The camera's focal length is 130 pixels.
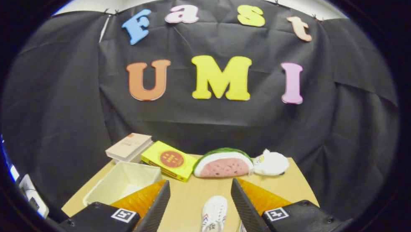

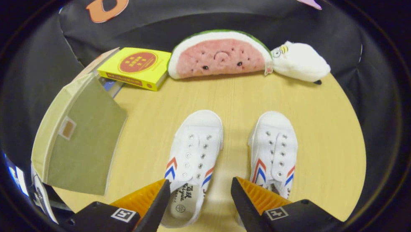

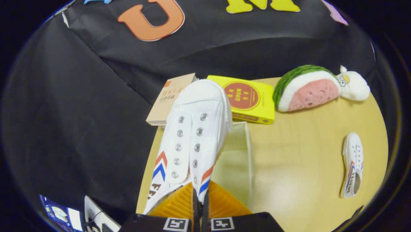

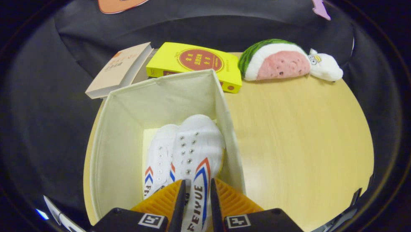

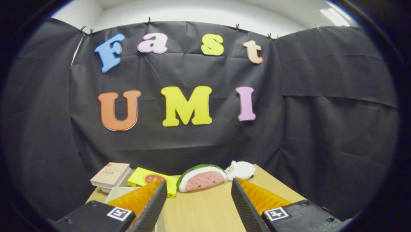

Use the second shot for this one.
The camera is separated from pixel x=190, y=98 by 337mm.
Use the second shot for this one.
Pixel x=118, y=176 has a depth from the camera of 216mm.
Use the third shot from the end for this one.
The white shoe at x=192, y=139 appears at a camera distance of 136mm.
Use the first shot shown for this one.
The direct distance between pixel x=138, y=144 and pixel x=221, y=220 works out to 579mm.
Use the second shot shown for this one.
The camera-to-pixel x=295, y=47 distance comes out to 276mm.
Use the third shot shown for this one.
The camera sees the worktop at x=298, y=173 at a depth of 282mm.
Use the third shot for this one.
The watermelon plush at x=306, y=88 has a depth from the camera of 331mm.
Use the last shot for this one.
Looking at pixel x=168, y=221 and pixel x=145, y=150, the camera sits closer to pixel x=168, y=221.
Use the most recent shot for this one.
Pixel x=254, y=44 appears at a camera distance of 1007mm.
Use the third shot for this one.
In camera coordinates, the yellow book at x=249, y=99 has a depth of 434mm.
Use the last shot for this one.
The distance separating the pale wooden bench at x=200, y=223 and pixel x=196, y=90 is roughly 878mm.
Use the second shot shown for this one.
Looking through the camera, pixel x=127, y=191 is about 193mm away.
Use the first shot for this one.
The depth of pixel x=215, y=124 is 810mm.
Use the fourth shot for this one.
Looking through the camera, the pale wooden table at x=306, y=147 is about 256mm away.
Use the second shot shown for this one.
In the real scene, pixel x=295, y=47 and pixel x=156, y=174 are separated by 510mm, point to point.
